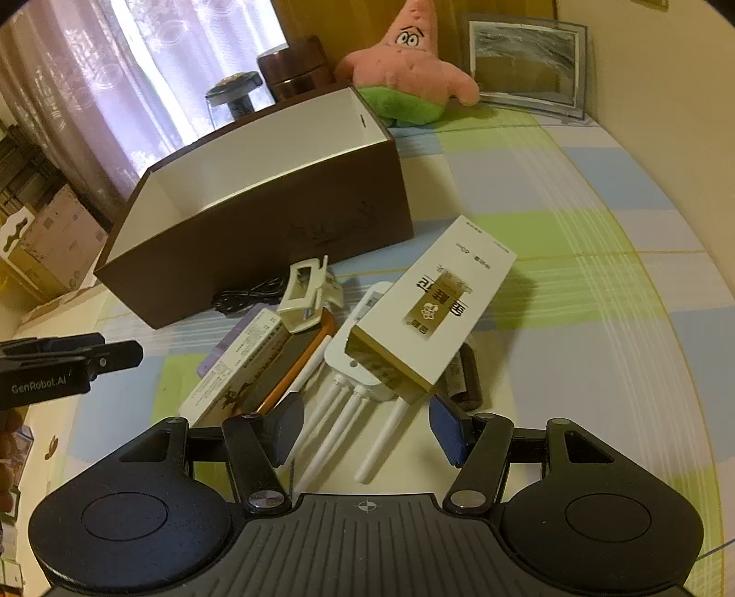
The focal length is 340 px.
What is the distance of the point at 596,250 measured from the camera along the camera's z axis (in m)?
0.290

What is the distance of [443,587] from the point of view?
0.122 feet

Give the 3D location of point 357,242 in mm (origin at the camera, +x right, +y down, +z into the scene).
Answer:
(-9, -78, 345)

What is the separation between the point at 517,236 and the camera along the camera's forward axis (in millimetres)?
324

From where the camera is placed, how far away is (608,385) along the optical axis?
21.9 cm

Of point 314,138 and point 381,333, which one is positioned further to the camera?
point 314,138

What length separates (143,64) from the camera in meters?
0.982

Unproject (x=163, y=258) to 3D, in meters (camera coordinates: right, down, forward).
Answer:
(-0.206, -0.061, 0.301)

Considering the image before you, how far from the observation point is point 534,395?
9.23 inches

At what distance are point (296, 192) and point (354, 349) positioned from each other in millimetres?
156

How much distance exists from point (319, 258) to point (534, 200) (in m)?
0.254

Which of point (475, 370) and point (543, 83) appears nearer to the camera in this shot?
point (475, 370)

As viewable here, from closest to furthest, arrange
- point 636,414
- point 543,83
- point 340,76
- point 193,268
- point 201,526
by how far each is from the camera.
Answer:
point 201,526 → point 636,414 → point 193,268 → point 543,83 → point 340,76

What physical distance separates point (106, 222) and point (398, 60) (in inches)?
85.63

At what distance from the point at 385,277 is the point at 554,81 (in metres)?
0.457

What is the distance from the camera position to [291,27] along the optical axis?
0.433m

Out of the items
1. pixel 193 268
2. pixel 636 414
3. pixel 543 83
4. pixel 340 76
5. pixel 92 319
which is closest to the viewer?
pixel 636 414

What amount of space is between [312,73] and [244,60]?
1.092m

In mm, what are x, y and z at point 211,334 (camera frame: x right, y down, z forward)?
(-172, 17, 353)

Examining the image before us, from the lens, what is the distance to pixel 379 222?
1.085 feet

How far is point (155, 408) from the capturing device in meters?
0.312

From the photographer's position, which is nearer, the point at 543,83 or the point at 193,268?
the point at 193,268

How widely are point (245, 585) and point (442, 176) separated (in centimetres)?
44.9
